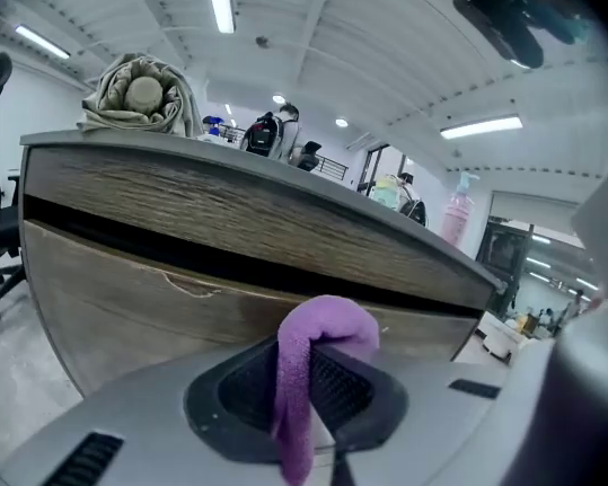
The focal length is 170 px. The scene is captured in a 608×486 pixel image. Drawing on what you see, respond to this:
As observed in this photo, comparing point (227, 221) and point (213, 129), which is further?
point (213, 129)

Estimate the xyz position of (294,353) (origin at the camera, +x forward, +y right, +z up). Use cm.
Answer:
(8.6, -0.4, -6.3)

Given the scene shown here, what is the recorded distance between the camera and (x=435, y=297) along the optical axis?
0.182m

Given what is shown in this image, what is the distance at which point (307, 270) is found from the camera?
0.420 feet

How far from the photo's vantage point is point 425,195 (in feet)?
12.374

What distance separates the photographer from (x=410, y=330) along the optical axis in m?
0.193

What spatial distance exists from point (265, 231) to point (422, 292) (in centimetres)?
18.3

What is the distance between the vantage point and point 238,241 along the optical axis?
0.109 m

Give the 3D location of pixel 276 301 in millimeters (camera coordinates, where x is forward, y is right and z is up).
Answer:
(131, -21, -48)

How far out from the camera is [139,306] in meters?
0.100

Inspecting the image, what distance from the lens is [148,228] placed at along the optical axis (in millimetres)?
89

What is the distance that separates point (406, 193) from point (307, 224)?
1.830ft

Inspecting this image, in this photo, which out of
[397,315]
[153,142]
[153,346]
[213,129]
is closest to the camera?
[153,142]

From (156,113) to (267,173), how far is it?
0.102 meters

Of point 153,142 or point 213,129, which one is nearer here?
point 153,142

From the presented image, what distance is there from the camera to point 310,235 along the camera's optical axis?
121 mm

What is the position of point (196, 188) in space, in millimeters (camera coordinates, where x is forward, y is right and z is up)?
(94, -67, 36)

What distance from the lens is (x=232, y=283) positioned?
0.121 m

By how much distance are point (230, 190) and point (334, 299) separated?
0.093m

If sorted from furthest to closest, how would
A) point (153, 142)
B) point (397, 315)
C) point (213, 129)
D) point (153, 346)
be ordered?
point (213, 129) → point (397, 315) → point (153, 346) → point (153, 142)

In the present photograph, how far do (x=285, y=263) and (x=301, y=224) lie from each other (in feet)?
0.097

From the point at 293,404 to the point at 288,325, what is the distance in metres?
0.056

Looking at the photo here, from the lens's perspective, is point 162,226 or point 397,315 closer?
point 162,226
